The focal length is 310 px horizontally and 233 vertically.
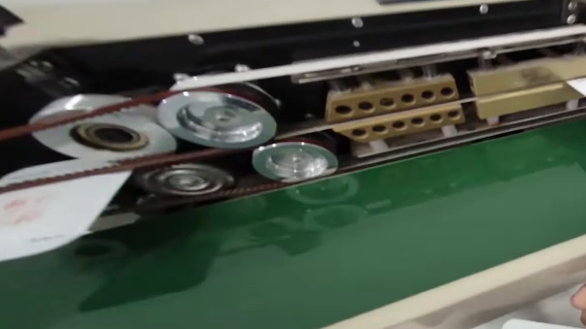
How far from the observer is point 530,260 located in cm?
13.9

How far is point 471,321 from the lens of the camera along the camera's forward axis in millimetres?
193

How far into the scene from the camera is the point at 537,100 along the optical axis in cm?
21.6

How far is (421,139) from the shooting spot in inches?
10.54

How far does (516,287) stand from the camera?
0.464ft

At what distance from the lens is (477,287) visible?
0.14 meters

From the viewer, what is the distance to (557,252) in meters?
0.13

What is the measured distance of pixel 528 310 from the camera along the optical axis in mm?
218

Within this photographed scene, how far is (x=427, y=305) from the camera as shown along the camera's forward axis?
0.15 m
